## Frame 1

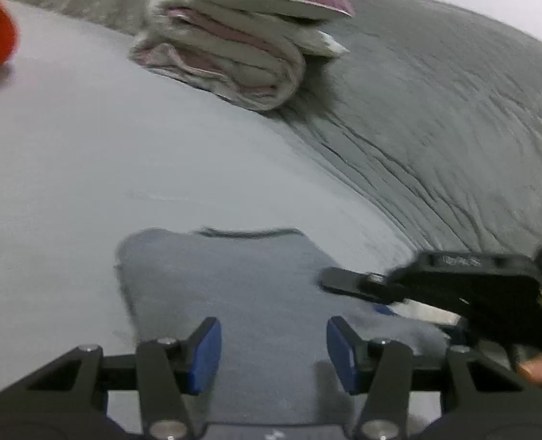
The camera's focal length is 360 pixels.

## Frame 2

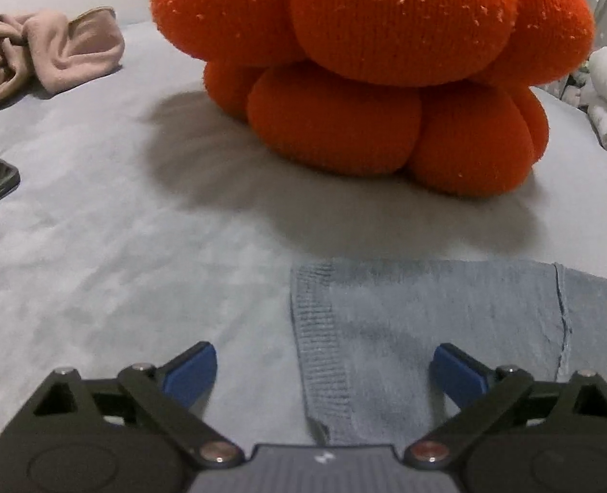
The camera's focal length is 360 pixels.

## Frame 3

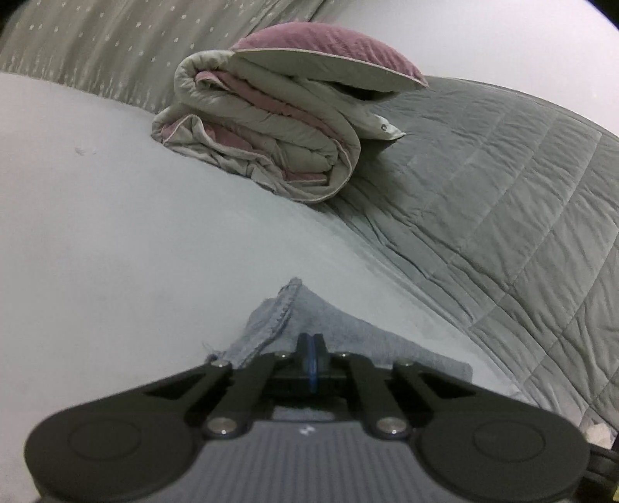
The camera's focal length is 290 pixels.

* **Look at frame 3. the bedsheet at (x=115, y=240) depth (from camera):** 18 cm.
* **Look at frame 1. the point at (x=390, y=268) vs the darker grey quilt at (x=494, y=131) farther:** The darker grey quilt at (x=494, y=131).
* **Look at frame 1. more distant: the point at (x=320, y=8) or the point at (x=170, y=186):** The point at (x=320, y=8).
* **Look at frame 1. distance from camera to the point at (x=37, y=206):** 24 cm.
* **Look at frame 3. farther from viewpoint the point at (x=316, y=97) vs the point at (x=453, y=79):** The point at (x=453, y=79).
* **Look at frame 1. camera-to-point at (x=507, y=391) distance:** 7 cm.
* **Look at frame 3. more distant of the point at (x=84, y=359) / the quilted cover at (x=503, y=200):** The quilted cover at (x=503, y=200).
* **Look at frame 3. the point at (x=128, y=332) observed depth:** 12 cm.
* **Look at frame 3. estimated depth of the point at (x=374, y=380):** 9 cm.
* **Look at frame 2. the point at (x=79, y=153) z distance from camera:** 25 cm.
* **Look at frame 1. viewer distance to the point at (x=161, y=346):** 10 cm.
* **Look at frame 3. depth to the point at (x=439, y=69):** 82 cm.
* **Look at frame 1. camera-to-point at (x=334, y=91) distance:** 103 cm.
